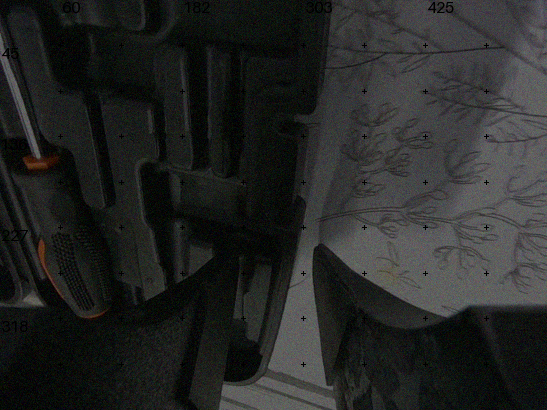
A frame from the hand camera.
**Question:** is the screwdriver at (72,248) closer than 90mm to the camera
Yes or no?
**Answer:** no

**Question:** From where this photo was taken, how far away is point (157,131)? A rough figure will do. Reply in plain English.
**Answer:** Roughly 116mm from the viewpoint.

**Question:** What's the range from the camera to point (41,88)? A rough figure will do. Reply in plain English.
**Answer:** It's about 119mm away.

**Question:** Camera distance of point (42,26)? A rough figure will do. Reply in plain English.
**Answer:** Maybe 109mm.

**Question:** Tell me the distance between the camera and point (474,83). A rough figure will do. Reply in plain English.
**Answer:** Its depth is about 107mm.

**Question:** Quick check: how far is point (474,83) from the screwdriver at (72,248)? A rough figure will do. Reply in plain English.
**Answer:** Just about 171mm.

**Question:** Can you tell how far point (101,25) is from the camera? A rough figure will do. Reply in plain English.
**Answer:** The depth is 110mm.

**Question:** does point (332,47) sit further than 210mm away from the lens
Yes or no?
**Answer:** no

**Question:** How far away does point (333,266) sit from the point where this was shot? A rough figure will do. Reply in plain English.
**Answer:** The depth is 110mm.

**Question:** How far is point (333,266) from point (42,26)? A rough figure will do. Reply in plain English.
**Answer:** It comes to 124mm.

